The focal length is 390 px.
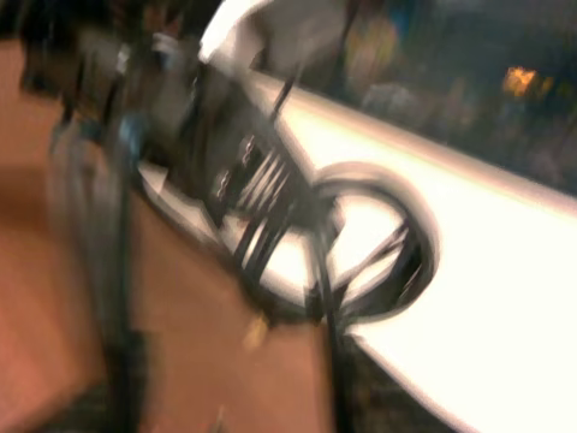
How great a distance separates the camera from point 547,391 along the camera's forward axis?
1.908ft

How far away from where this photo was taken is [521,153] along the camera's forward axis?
2.156 ft

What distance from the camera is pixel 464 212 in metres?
0.62

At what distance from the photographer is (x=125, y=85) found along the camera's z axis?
18.0cm

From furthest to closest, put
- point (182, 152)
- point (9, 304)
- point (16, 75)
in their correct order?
point (16, 75), point (9, 304), point (182, 152)

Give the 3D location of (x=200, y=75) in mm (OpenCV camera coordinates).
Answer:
(-39, -62, 167)

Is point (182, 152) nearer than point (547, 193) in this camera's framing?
Yes

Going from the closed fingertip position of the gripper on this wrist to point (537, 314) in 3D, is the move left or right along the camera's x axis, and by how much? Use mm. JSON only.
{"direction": "right", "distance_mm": 358}

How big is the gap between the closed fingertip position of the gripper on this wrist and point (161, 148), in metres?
0.12

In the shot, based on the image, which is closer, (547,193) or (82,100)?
(82,100)

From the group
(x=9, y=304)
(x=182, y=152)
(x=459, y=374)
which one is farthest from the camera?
(x=459, y=374)

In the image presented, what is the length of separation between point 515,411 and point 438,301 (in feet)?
0.60

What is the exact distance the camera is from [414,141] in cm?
67.1

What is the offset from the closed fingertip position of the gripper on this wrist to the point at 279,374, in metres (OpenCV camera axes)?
(-0.006, 0.211, 0.512)

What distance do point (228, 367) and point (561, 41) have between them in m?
0.70

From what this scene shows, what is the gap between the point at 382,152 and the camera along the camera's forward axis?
0.68 meters

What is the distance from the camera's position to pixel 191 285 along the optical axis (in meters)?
0.72

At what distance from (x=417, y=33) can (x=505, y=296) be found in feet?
1.57

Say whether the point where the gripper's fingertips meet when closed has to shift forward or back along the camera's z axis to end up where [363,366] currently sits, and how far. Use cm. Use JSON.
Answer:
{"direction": "back", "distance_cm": 1.8}

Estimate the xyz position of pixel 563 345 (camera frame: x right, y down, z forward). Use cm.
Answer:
(37.4, 17.7, 56.8)

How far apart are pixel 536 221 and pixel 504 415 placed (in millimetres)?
295

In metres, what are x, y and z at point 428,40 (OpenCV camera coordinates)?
(0.250, -0.317, 0.722)

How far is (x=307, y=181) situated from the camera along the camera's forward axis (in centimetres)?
18.7

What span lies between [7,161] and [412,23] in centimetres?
93.5

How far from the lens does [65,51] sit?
18.9cm

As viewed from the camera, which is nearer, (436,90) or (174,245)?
(436,90)

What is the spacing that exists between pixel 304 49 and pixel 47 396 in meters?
0.46
